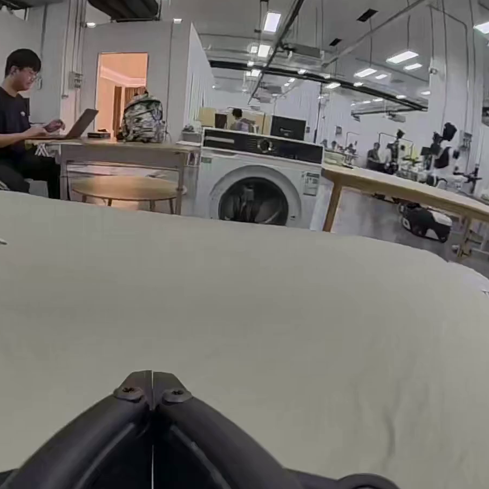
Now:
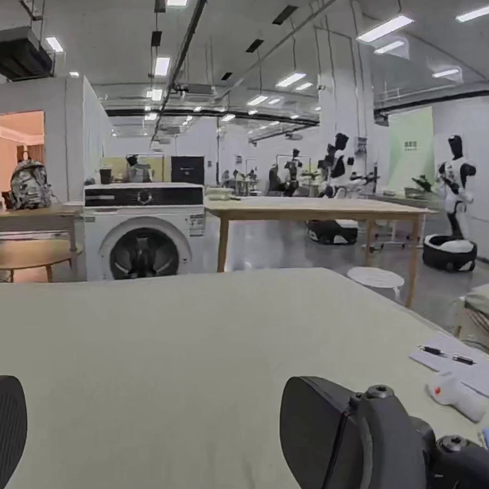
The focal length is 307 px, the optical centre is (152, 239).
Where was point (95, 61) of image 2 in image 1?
[200, 10]
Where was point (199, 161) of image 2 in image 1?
[300, 125]
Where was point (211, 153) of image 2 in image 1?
[311, 119]
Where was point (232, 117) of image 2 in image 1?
[337, 85]
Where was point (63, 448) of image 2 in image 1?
[213, 378]
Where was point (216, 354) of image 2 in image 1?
[348, 309]
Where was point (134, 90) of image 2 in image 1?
[239, 43]
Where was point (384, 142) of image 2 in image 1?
[488, 143]
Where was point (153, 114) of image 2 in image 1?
[256, 70]
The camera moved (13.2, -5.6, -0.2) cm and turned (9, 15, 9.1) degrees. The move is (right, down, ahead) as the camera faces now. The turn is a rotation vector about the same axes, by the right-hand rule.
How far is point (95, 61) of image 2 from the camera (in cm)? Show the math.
Match in image 1: (200, 10)
Lens distortion: too large to triangulate
Depth ≈ 804.2 cm
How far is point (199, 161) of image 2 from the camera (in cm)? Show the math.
Match in image 1: (300, 125)
Lens distortion: too large to triangulate
Depth ≈ 826.9 cm
